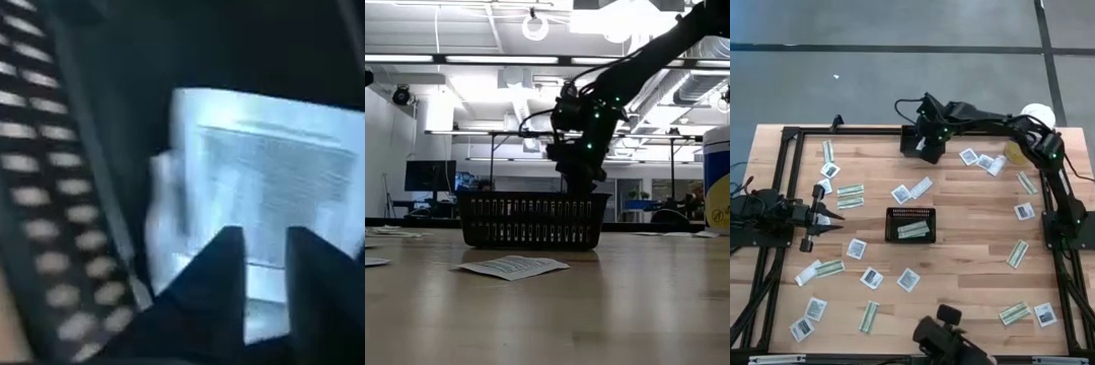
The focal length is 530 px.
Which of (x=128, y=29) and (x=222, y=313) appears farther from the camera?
(x=128, y=29)

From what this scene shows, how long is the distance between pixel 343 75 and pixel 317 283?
85 millimetres

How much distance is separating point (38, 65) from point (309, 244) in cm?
7.7

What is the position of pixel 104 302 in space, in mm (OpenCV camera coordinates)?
(-18, 28, 129)

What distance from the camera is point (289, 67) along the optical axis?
5.74 inches

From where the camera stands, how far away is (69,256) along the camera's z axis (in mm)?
116

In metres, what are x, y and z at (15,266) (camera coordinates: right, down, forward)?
(-0.030, 0.015, 0.098)

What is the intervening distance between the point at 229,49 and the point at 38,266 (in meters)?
0.08

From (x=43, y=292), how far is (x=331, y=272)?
54 mm

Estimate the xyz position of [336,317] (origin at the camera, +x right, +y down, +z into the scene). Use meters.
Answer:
(0.021, 0.018, 0.072)

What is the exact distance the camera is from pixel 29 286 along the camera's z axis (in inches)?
3.93

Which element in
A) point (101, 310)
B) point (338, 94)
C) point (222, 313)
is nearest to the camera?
point (222, 313)

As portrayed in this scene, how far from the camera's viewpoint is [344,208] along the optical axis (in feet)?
0.46

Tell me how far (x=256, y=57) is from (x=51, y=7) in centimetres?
5.8

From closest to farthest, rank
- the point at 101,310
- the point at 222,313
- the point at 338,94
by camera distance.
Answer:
the point at 222,313, the point at 101,310, the point at 338,94

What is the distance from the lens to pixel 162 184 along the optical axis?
142mm

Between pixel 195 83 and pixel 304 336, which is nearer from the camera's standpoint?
pixel 304 336

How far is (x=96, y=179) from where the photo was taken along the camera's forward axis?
0.473 ft

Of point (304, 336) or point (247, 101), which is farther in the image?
point (247, 101)

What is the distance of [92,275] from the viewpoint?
0.13 metres

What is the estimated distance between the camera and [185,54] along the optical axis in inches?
5.70

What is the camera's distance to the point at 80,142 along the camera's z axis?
142 mm
